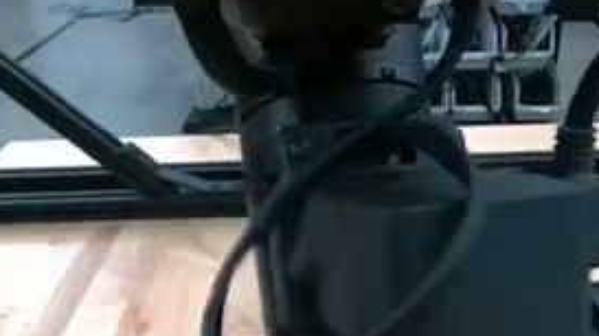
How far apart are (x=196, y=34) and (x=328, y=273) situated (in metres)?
0.08

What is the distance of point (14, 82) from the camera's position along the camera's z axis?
57.1 cm

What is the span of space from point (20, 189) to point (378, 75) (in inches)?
20.97

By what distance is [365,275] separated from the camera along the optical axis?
135 millimetres

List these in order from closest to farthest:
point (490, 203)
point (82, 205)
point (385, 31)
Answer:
point (490, 203) → point (385, 31) → point (82, 205)

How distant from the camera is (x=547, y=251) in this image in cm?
13.2

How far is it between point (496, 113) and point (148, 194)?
166.9 centimetres

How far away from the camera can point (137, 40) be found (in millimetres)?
4005

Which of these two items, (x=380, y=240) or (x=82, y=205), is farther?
(x=82, y=205)

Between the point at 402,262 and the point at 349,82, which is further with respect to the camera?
the point at 349,82

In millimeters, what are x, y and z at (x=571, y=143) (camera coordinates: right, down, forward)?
(54, -5, 141)

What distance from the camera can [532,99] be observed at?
2.13m

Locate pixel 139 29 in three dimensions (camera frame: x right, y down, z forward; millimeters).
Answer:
(-895, -767, 4191)

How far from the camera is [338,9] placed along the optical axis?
159 mm

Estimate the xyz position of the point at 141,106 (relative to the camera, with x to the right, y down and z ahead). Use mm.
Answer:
(-651, -247, 3058)

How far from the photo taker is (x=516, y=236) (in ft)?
0.43

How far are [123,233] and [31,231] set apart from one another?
0.08m

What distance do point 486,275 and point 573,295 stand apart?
0.063ft

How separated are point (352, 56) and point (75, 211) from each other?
47.8 cm

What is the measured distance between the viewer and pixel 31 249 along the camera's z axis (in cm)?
58.1

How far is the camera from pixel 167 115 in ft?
9.70

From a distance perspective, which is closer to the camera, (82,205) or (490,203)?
(490,203)

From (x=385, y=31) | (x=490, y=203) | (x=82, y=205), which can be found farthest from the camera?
(x=82, y=205)
